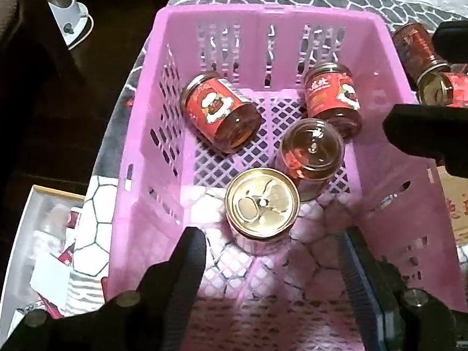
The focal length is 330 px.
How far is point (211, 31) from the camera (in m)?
0.264
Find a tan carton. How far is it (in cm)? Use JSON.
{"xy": [463, 211], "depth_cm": 24.7}
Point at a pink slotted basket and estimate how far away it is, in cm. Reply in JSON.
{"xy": [269, 19], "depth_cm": 25.8}
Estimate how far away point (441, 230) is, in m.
0.172
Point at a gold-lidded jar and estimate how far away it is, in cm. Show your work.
Location: (261, 206)
Edges: (225, 213), (298, 209)
Size in pixels = √((298 − 225)² + (213 − 209)²) = 73 px
Physical size ≈ 4.6 cm
Distance = focal length × physical size ÷ size in pixels = 330 × 4.6 ÷ 73 = 20.8 cm
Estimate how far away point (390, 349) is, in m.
0.065
